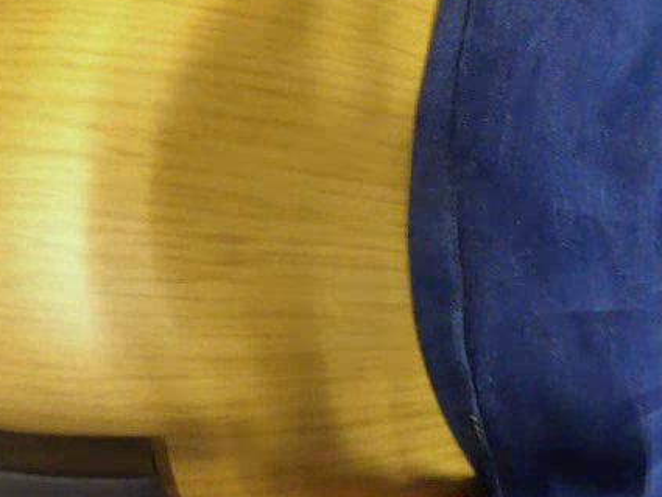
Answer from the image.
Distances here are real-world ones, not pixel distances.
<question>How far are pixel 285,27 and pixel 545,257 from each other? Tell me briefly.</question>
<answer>Around 9.1 cm, point to point.</answer>
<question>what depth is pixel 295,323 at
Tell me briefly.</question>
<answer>About 10.8 cm.</answer>
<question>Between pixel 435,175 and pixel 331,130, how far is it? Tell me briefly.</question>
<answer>Looks like 2.8 cm.</answer>
